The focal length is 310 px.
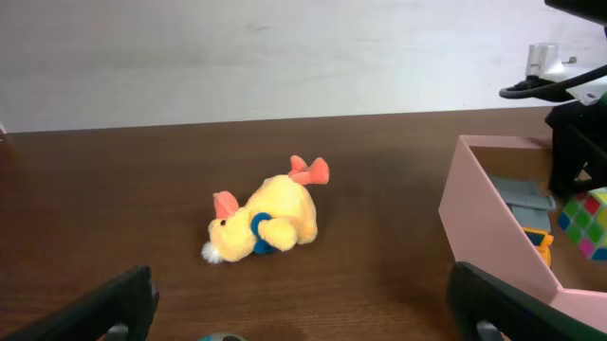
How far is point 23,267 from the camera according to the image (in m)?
0.32

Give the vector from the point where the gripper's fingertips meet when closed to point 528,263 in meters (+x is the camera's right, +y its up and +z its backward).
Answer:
(0.134, -0.021, -0.086)

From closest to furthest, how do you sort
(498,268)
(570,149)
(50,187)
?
1. (498,268)
2. (570,149)
3. (50,187)

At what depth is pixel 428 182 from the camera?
0.42 m

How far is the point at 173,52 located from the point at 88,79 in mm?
169

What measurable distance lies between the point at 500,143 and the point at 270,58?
403mm

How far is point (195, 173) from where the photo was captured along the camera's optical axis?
1.510 ft

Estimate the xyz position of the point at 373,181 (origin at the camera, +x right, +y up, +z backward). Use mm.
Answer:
(94, -14, -427)

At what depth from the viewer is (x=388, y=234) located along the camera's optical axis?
34.3 cm

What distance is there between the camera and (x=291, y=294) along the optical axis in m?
0.28

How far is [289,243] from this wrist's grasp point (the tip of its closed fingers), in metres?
0.20

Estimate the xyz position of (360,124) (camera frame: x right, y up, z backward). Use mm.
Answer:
(105, 89, -584)

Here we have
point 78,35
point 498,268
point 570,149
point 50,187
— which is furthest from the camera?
point 78,35

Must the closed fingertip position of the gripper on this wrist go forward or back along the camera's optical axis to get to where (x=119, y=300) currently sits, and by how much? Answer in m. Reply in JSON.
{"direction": "back", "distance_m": 0.018}

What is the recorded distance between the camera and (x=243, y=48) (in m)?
0.55

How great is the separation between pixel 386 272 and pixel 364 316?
54mm

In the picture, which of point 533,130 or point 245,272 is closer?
point 245,272

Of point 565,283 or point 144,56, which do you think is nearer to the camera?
point 565,283

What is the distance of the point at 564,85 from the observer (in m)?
0.27

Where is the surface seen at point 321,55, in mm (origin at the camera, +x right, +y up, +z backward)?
(29, 212, -561)

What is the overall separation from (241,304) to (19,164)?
1.615 feet

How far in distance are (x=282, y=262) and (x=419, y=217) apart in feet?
0.56

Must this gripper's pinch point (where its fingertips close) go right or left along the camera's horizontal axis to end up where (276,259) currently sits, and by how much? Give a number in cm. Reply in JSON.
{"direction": "left", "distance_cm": 2.9}

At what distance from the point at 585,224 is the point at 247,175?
1.303 feet

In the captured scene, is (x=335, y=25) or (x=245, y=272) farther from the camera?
(x=335, y=25)

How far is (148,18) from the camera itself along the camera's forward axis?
51.7cm

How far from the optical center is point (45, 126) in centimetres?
60.3
